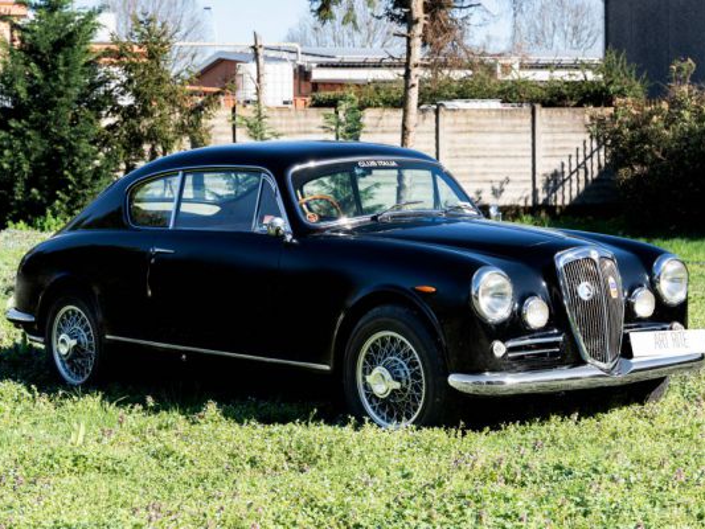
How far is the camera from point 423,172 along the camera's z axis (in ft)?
27.2

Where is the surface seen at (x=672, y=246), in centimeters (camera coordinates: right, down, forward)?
(476, -27, 1874)

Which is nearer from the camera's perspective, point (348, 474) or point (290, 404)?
point (348, 474)

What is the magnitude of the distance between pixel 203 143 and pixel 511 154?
609cm

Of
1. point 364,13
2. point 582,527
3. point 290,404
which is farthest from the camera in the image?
point 364,13

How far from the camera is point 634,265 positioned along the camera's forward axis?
24.4 feet

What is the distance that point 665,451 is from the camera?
20.1ft

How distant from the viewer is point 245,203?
7880 millimetres

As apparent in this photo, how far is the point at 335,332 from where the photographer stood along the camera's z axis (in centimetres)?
714

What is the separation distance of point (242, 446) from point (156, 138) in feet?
53.0

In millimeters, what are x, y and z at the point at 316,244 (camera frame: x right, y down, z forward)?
(-209, -120, 7370)

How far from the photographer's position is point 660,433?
6719mm

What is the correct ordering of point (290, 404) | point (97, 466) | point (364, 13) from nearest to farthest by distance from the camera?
point (97, 466), point (290, 404), point (364, 13)

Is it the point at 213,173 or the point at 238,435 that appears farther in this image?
the point at 213,173

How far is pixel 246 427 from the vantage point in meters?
6.89

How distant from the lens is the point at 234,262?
25.3 feet

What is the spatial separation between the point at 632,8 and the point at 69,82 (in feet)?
60.2

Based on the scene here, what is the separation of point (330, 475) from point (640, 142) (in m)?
16.9

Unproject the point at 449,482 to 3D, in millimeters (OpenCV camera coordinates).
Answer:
(421, 948, 5490)

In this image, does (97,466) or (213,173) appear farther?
(213,173)

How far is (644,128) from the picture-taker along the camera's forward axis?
21.5 m

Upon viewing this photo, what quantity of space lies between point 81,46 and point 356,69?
88.2 ft

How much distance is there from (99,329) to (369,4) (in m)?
14.1
